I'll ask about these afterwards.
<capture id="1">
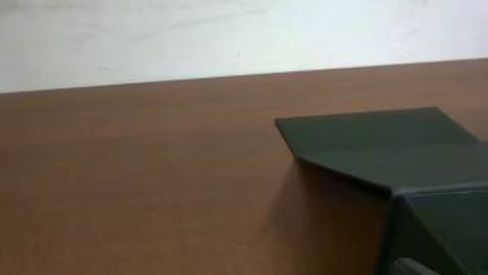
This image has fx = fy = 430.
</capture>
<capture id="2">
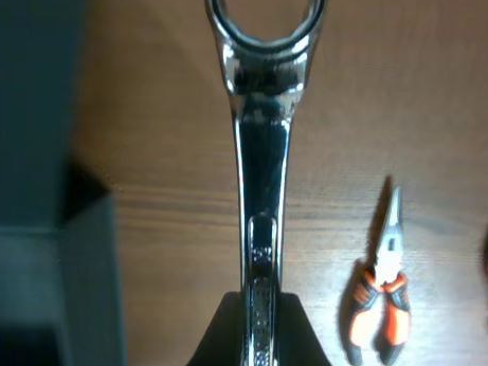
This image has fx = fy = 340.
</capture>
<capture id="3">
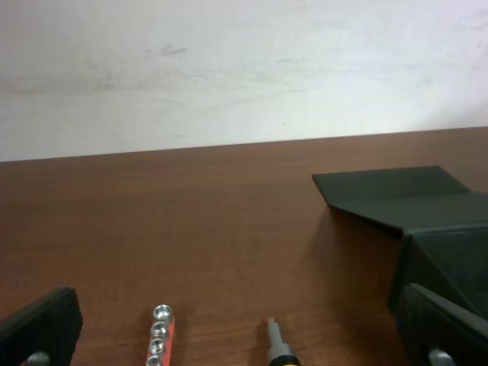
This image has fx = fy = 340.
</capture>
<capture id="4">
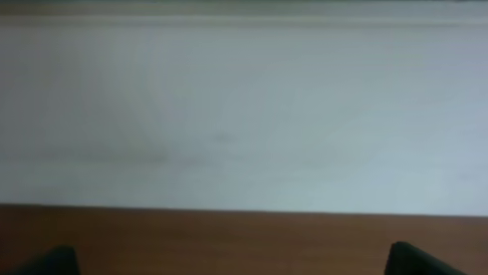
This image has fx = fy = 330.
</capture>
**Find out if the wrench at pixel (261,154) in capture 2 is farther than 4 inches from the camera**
No

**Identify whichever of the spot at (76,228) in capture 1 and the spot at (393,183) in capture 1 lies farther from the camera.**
spot at (76,228) in capture 1

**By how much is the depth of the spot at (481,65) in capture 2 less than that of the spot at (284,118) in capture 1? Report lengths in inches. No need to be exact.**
12

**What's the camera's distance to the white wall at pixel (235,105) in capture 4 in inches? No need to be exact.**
22

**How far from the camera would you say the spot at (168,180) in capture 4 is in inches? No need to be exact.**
25

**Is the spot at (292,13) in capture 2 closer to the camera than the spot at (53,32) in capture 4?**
Yes

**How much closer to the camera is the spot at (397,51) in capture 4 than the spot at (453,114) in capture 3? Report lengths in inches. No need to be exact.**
7

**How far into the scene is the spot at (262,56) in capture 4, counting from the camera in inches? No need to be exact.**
20

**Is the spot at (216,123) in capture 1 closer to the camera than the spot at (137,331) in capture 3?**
No

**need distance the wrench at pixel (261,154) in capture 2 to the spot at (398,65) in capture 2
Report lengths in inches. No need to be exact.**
8

